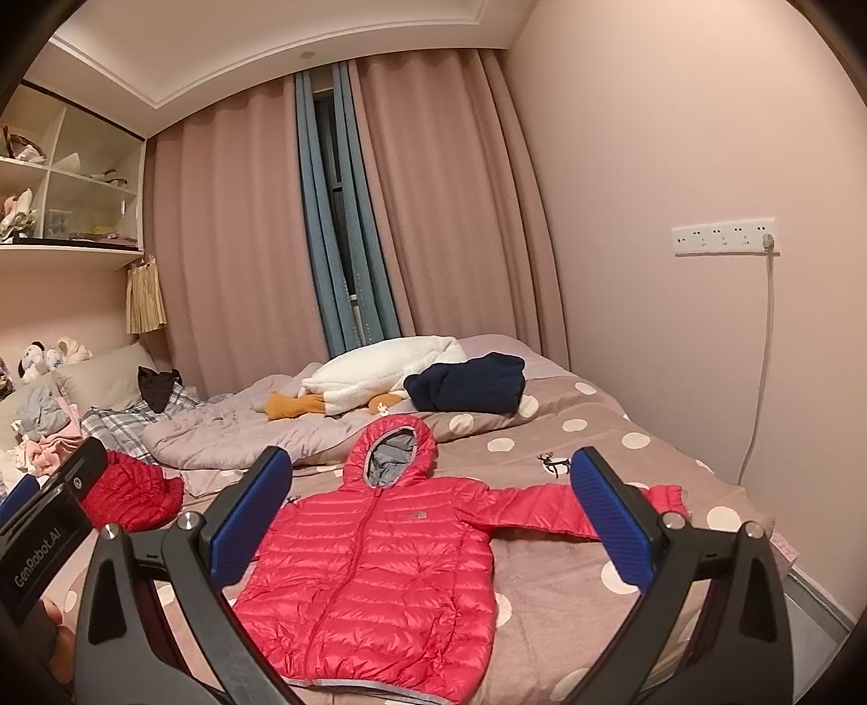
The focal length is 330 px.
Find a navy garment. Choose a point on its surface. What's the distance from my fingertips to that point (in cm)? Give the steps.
Where the fingertips would meet: at (436, 444), depth ≈ 12.9 cm
Navy garment: at (486, 385), depth ≈ 88.4 cm
Forward = object depth − fingertip depth = 88.4 − 12.9 = 75.5 cm
Right of the fingertips ≈ 14.0 cm
Down from the fingertips ≈ 5.1 cm
Straight-line distance = √(forward² + right² + down²) = √(75.5² + 14.0² + 5.1²) = 77.0 cm
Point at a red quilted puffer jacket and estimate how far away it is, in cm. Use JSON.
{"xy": [368, 588], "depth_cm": 37.6}
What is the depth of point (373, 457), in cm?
75.7
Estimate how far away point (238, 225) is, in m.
1.455
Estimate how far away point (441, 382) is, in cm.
91.4
